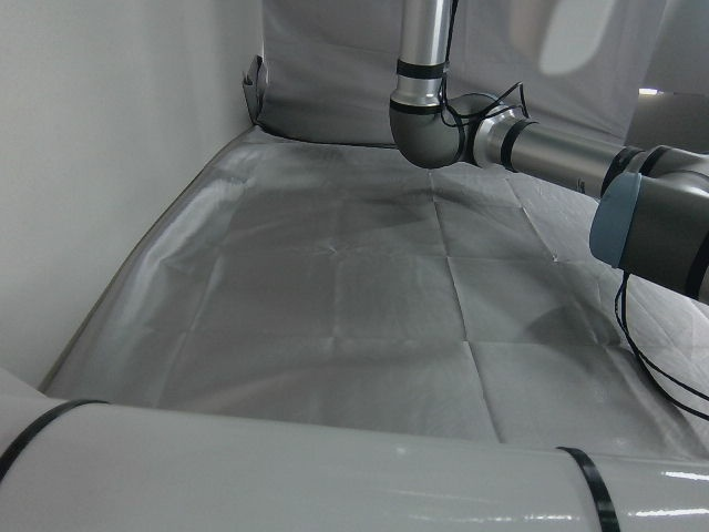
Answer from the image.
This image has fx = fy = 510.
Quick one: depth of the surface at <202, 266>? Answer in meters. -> About 0.778 m
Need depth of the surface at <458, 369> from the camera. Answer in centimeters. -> About 64.6 cm
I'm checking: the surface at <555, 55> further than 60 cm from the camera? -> Yes
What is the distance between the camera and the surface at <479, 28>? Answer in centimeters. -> About 123.5 cm
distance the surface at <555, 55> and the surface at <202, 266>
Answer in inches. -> About 39.6 in
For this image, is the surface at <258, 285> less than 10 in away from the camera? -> No
